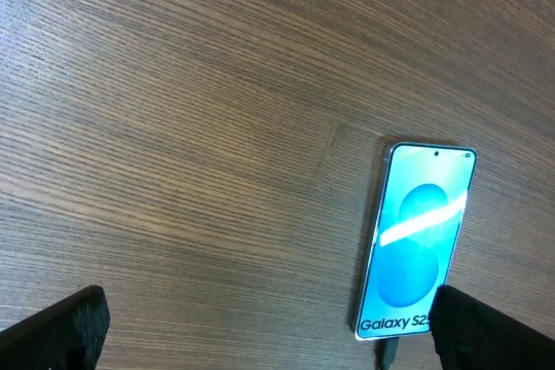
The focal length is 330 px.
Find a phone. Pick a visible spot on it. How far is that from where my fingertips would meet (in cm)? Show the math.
Where the fingertips would meet: pixel (268, 303), depth ≈ 9.5 cm
Phone: pixel (430, 169), depth ≈ 22.2 cm
Forward = object depth − fingertip depth = 22.2 − 9.5 = 12.7 cm
Right of the fingertips ≈ 10.6 cm
Down from the fingertips ≈ -4.5 cm
Total distance = √(forward² + right² + down²) = √(12.7² + 10.6² + (-4.5)²) = 17.1 cm
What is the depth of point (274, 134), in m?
0.20
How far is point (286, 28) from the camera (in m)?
0.18
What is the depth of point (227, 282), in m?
0.21
